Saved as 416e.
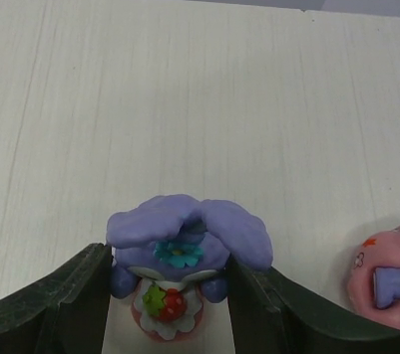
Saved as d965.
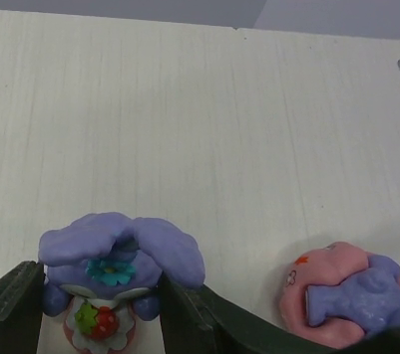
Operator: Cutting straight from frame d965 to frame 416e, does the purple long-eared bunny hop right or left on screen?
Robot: Right
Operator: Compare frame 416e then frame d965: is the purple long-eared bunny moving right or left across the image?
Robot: Left
